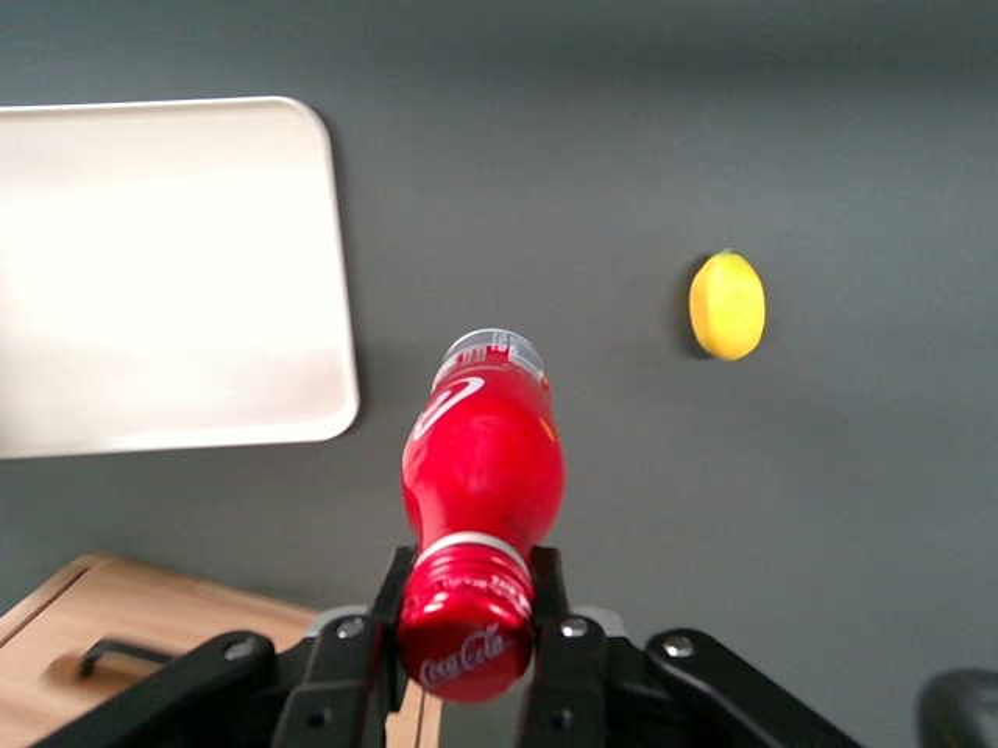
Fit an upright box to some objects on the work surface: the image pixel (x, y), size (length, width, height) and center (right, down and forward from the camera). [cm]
1. yellow lemon: [727, 299]; [8.1, 5.0, 4.5]; [17.4, -5.5, 47.1] cm

